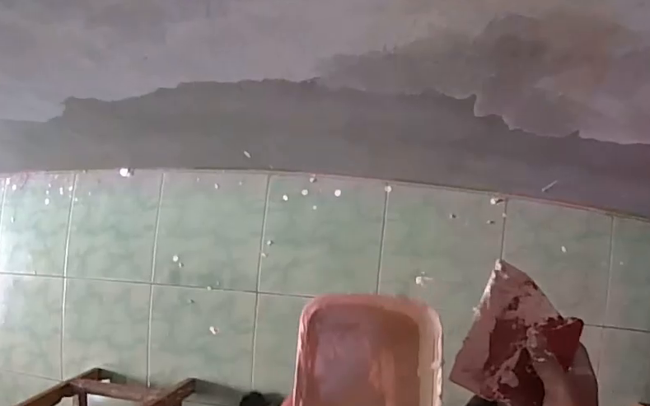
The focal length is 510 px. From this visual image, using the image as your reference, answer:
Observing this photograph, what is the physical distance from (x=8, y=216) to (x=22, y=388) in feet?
1.681

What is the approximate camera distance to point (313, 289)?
1.207 metres

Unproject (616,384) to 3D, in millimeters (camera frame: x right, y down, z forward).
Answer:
(756, 445, 1096)

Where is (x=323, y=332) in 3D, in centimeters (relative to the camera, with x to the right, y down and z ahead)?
(-0.2, 11.3, 43.6)

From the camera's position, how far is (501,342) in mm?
414

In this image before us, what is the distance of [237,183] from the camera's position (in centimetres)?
128.4

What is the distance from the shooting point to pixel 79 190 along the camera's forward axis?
4.358 feet

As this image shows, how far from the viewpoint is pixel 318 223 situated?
123.0 centimetres

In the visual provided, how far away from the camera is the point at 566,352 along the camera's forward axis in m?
0.412

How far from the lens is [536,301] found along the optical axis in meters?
0.433

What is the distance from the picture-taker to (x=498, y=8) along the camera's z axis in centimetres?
43.2

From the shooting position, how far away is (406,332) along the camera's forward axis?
0.442 meters

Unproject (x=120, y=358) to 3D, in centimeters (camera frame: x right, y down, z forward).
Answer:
(-56.0, 38.2, 124.1)
